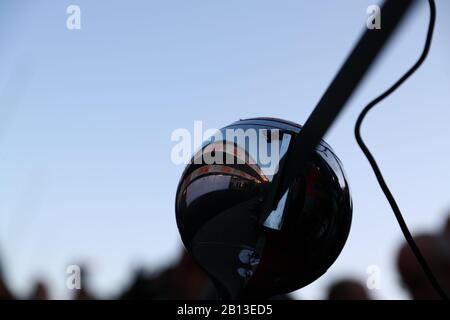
1. how far away is the racing helmet at x=245, y=218 from the camera in this shot
Use m. Reply in plain English.
The distance from the camera to the racing helmet at x=245, y=218 comes out to 1.2 meters.
2. I want to know how far the point at x=211, y=209 is from the point at x=231, y=152. Use m. Reply in plain English.
The Euclidean distance from the point at x=211, y=209 to the point at x=231, y=152 measures 0.1 meters.
3. Give me the depth of the point at x=231, y=152. Use m. Reply in plain English.
The depth at the point at x=231, y=152 is 1.3 meters.
4. How far off is the point at x=211, y=209 from whoever took this picture (m)? Reply in plain English.
Along the camera's viewing axis, the point at x=211, y=209 is 1.3 meters out.
5. Based on this photo, what's the distance between the point at x=248, y=177 and the point at x=393, y=2 (m)? Reply in plain English.
The Euclidean distance from the point at x=248, y=177 to the point at x=393, y=2 measures 0.4 meters.
6. The point at x=248, y=177 vs the point at x=393, y=2: is the first one farther from the camera? True or false?
true
